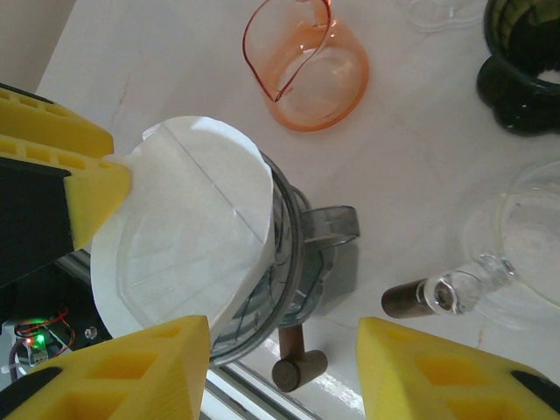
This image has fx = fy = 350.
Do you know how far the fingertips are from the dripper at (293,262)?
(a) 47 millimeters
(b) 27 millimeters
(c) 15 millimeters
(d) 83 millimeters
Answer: a
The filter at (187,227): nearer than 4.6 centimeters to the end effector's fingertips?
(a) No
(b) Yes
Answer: a
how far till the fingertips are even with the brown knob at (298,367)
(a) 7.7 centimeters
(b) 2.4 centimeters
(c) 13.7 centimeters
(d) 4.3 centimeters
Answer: a
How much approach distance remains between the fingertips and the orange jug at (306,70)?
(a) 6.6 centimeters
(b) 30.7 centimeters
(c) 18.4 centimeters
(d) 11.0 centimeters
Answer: b
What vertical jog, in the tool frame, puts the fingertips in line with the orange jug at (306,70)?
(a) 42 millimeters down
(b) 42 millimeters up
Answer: b
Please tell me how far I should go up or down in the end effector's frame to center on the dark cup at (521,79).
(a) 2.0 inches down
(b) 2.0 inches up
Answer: b
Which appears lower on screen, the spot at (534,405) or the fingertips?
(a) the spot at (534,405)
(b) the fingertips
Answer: a
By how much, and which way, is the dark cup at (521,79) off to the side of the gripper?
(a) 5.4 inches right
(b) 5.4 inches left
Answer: a
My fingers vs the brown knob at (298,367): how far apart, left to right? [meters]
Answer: 0.011 meters right
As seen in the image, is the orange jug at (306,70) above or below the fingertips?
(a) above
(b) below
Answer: a
